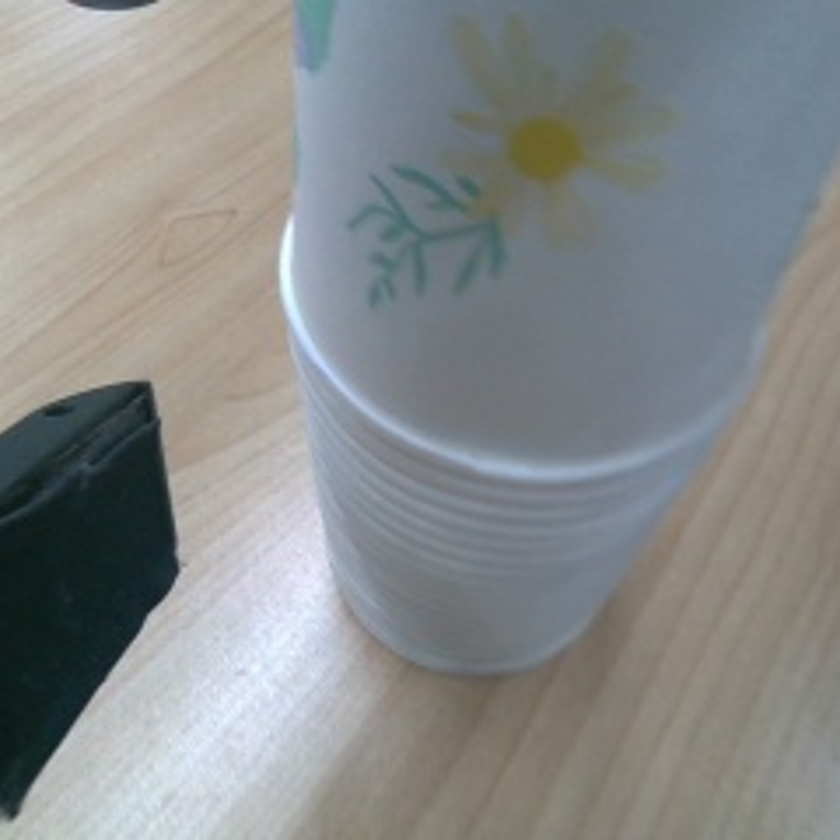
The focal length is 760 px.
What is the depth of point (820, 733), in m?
0.178
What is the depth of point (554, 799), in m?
0.163
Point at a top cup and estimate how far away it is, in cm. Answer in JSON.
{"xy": [568, 152], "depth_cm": 6.3}
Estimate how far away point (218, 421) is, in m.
0.204
